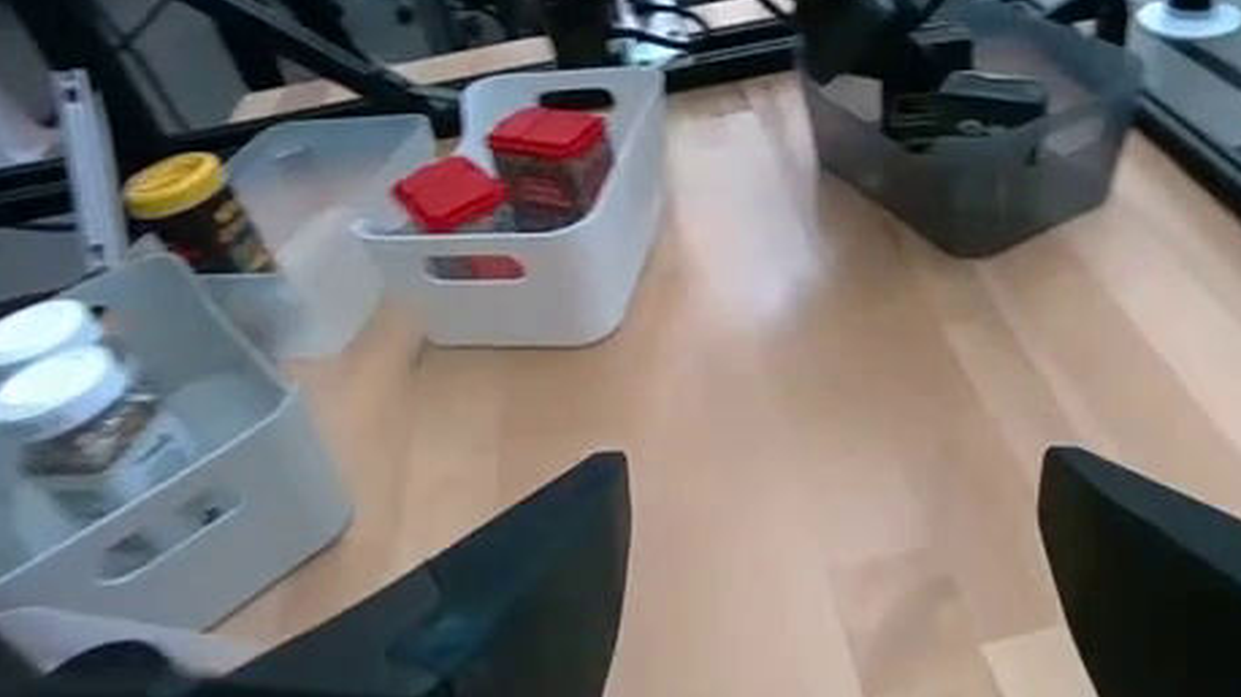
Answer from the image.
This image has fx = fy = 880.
longest dimension the yellow-lidded jar
A rough figure will do. It measures roughly 0.07 m.
Range to the yellow-lidded jar? A rough figure will do. Depth: 0.48 m.
